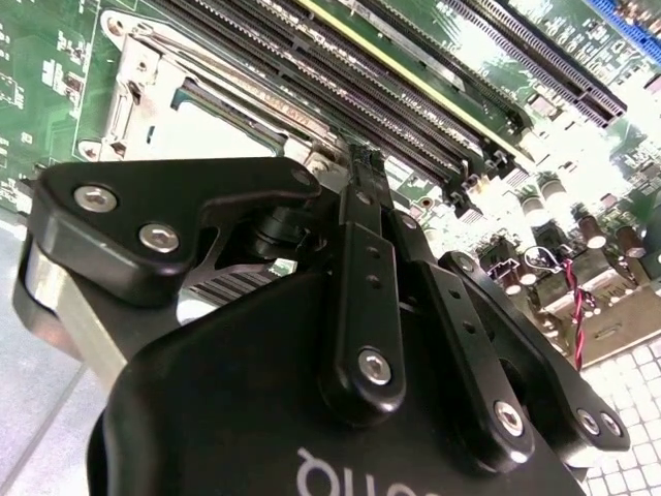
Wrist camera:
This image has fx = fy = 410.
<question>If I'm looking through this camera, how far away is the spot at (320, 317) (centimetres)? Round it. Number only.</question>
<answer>8</answer>
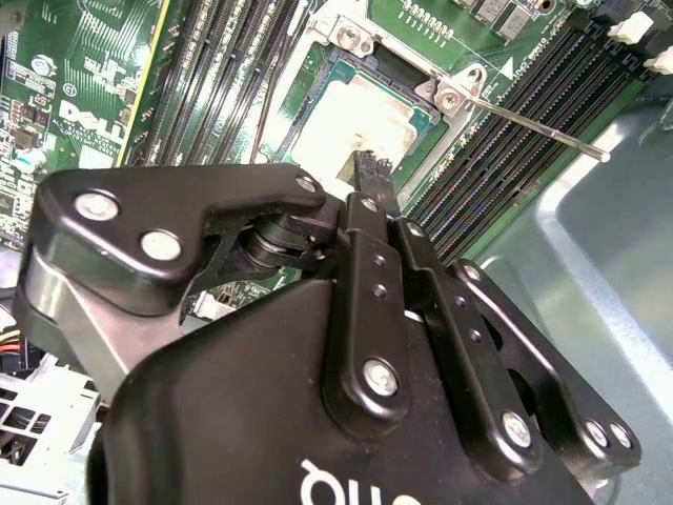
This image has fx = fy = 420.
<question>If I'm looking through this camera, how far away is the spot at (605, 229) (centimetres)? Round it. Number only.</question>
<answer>17</answer>
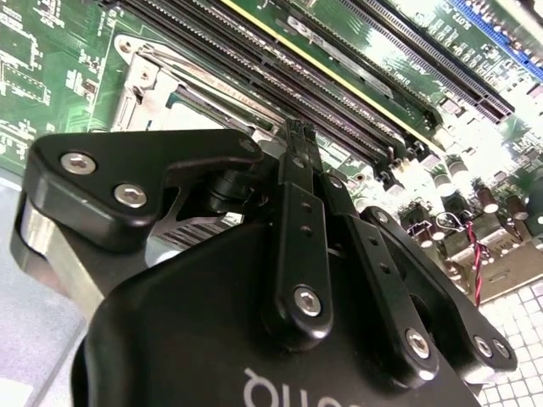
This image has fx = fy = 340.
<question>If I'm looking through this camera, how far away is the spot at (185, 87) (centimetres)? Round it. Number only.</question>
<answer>15</answer>
